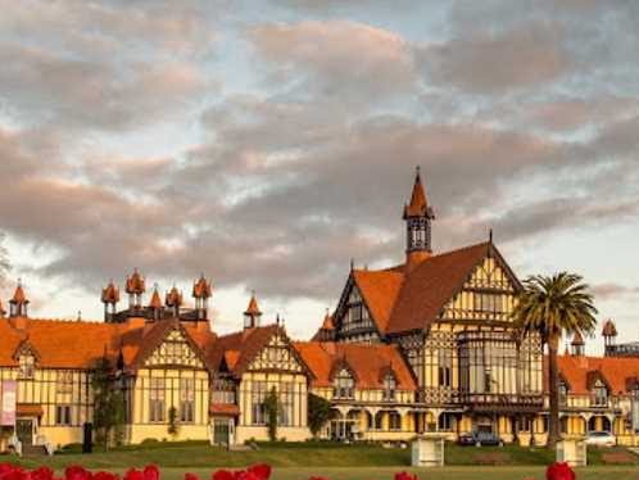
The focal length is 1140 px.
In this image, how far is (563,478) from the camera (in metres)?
8.38

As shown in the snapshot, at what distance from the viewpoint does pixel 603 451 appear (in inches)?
2990

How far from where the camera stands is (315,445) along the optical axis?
78700 millimetres

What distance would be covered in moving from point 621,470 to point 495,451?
997 inches

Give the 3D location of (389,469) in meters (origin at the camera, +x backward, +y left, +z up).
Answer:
(-51.76, -3.20, -10.51)

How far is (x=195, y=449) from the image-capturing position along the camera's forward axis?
69.5 meters

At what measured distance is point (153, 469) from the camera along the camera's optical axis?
30.4ft

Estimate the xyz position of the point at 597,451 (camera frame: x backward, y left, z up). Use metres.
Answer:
(-74.99, -18.59, -14.12)

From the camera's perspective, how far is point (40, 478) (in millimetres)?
9992

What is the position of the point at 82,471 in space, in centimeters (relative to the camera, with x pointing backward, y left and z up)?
(-1014, 210, -206)

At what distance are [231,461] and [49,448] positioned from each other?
24.3m

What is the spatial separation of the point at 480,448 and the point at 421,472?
98.9 feet

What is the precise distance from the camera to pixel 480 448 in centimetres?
7343

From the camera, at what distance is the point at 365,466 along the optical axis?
62407mm

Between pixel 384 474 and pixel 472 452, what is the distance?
30398 millimetres

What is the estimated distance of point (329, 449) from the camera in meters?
72.6
